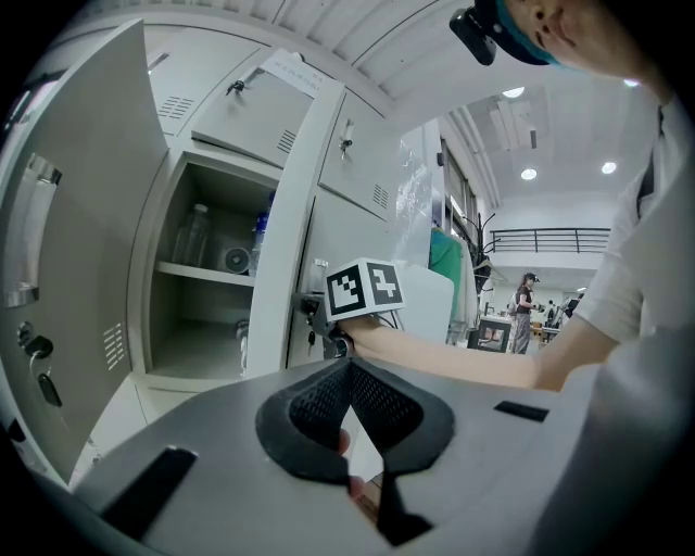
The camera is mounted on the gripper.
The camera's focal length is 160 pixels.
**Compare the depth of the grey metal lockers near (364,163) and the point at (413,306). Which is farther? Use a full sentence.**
Ranking the grey metal lockers near (364,163) and the point at (413,306) by depth, the farther comes out as the point at (413,306).

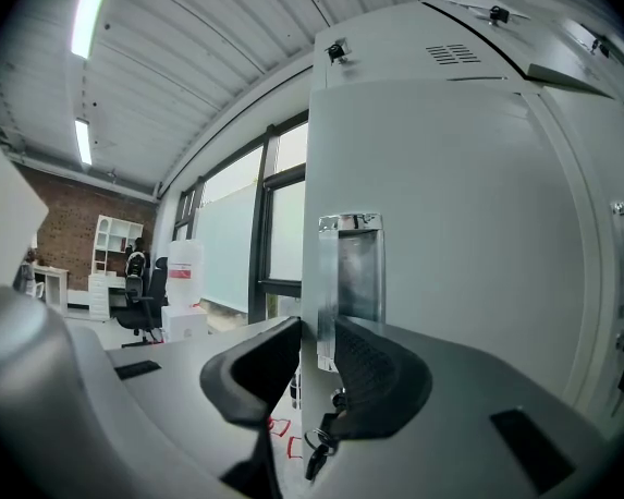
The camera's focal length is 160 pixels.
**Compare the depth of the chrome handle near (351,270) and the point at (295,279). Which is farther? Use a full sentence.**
Ranking the chrome handle near (351,270) and the point at (295,279) by depth, the farther comes out as the point at (295,279).

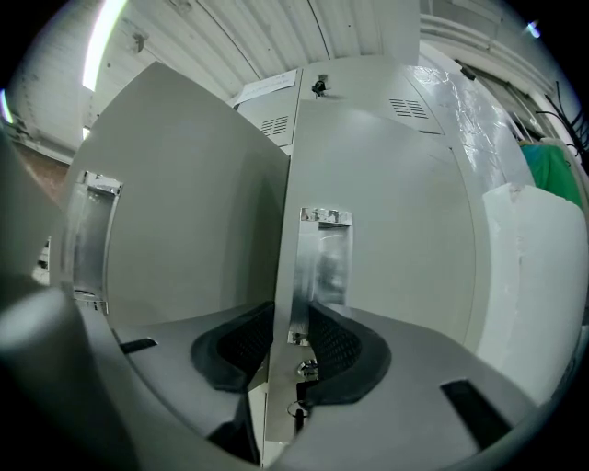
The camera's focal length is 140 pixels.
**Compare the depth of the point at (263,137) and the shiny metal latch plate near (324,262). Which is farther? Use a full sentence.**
Ranking the point at (263,137) and the shiny metal latch plate near (324,262) by depth, the farther comes out as the point at (263,137).

